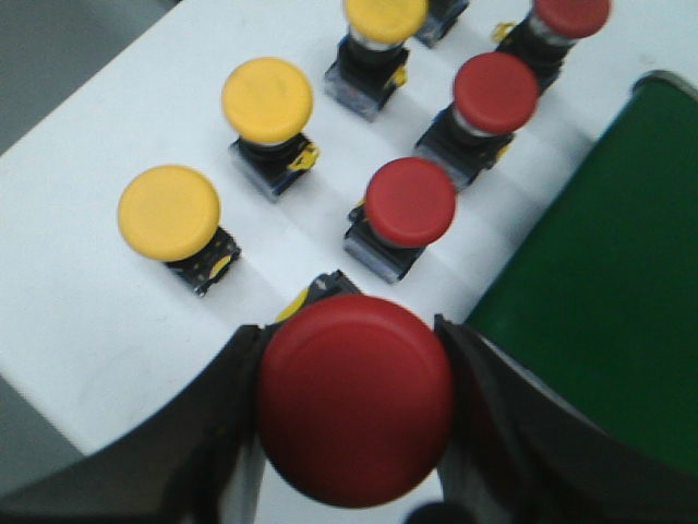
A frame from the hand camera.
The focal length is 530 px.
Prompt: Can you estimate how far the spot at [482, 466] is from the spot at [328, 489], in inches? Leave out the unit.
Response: 1.1

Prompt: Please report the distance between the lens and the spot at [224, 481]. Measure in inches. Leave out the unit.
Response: 3.1

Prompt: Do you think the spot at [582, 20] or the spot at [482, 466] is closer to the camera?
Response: spot at [482, 466]

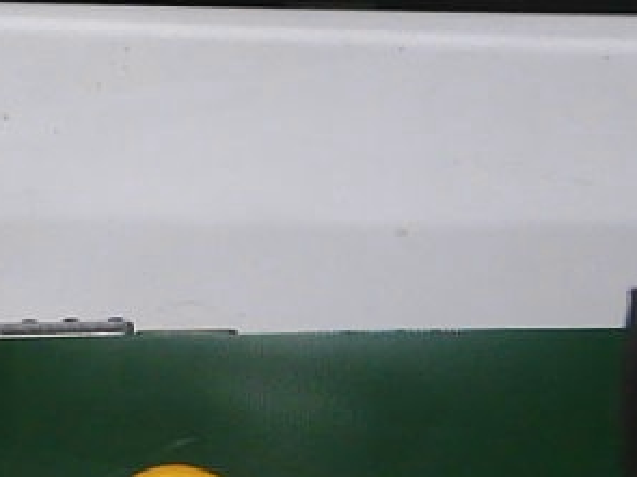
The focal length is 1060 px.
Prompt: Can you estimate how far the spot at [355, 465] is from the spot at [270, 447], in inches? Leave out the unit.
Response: 1.0

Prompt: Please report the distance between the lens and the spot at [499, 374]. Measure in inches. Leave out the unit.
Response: 13.5

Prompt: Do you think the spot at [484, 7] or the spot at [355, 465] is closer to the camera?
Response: spot at [355, 465]

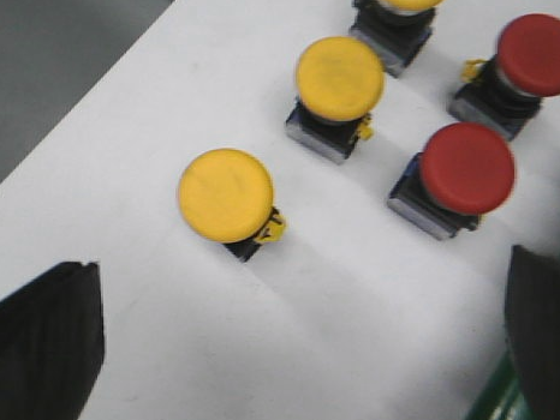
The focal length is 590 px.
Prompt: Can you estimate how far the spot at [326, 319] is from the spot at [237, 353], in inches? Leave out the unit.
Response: 1.8

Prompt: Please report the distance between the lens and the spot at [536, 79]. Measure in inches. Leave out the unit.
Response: 9.5

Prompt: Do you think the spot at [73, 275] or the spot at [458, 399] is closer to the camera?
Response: spot at [73, 275]

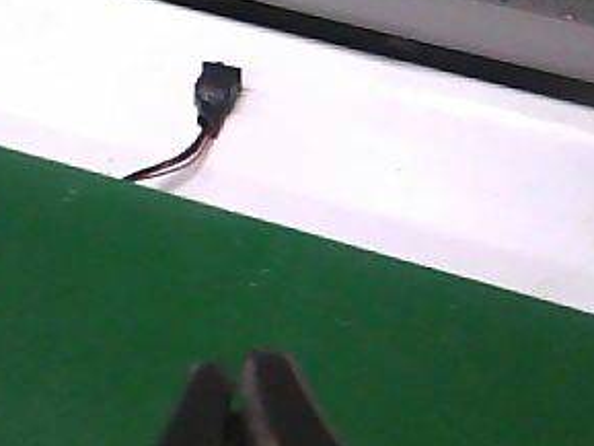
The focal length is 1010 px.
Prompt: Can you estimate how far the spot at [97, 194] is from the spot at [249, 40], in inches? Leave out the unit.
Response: 7.3

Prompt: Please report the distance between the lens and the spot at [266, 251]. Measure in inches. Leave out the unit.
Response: 14.3

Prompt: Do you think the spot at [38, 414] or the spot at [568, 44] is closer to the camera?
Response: spot at [38, 414]

